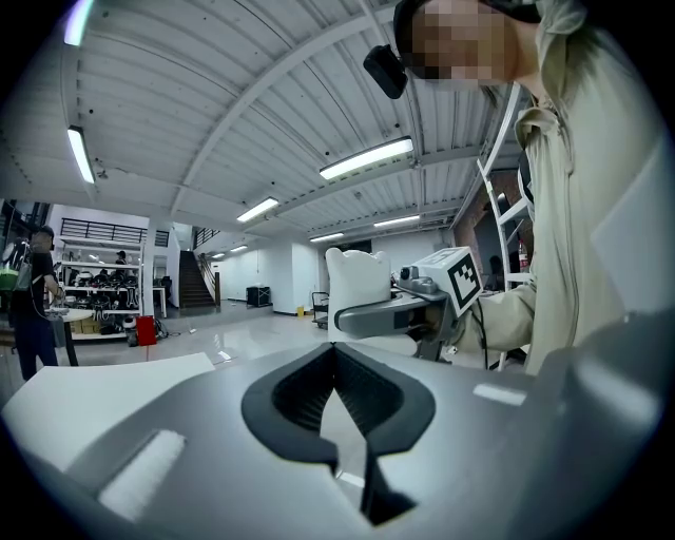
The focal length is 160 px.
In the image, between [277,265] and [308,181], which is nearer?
[308,181]

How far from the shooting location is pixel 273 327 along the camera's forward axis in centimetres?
344.1

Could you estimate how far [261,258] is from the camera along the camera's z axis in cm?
487.2

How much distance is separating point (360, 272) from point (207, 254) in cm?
666.3

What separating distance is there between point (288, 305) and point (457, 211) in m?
5.56

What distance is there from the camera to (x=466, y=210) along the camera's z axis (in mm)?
3148

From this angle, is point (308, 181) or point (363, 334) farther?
point (308, 181)

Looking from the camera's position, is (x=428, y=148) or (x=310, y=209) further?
(x=310, y=209)

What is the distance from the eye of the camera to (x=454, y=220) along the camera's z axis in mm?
3824

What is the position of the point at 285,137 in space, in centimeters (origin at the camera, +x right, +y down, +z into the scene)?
(-64.8, -165.2, 159.8)

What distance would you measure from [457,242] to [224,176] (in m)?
5.91

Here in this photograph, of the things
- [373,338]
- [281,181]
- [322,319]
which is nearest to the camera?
[373,338]

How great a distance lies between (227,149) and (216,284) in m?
4.55

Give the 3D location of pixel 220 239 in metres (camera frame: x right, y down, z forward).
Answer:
(-3.779, -0.968, 4.464)

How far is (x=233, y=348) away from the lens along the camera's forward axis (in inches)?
86.88

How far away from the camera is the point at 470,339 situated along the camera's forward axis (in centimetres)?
15.5

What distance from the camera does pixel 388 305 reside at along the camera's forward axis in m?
0.17

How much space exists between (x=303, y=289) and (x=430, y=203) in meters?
4.29

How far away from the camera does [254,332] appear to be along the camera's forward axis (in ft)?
9.94

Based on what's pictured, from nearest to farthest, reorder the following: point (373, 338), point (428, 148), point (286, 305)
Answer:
point (373, 338), point (428, 148), point (286, 305)

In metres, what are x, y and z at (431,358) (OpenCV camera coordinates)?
(0.121, 0.113, 0.171)

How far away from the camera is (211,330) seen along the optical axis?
113.60 inches

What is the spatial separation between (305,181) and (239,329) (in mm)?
3414
